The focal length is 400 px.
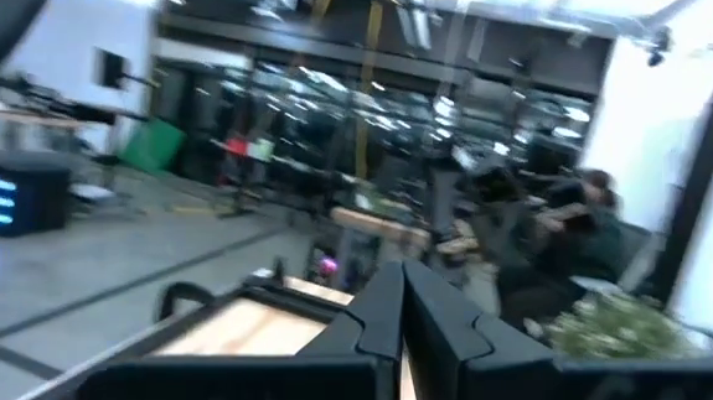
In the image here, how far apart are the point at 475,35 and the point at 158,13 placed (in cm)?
403.8

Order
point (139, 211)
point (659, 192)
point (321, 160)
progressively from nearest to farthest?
point (659, 192), point (139, 211), point (321, 160)

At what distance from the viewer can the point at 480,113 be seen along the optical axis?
4683 millimetres

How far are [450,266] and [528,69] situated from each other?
15.333 feet

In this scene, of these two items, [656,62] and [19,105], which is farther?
[656,62]

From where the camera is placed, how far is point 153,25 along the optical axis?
17.180 ft

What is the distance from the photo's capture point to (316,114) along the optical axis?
506.1 centimetres

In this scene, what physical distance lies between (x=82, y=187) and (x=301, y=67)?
2.749m

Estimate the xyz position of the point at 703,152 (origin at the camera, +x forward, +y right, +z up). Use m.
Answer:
(0.616, 0.551, 0.075)

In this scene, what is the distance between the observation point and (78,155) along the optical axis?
413.7 cm

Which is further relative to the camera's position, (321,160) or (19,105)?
(321,160)

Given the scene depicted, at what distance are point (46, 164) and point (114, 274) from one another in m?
1.224

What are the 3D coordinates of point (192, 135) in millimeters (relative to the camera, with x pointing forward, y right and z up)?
(5325, -2141, 842)

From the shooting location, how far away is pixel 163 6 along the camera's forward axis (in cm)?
529.7

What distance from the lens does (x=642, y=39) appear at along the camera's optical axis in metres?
3.879

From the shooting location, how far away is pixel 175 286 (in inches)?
28.19

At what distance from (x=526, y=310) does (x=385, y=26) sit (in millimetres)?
3683

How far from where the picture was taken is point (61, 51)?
14.155 feet

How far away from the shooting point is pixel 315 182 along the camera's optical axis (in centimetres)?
508.3

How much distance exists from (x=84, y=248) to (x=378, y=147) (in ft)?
10.399

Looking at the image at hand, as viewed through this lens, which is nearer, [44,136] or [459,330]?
[459,330]

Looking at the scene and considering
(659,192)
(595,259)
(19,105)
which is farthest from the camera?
(659,192)

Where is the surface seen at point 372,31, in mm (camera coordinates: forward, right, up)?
(4875, 197, 2030)
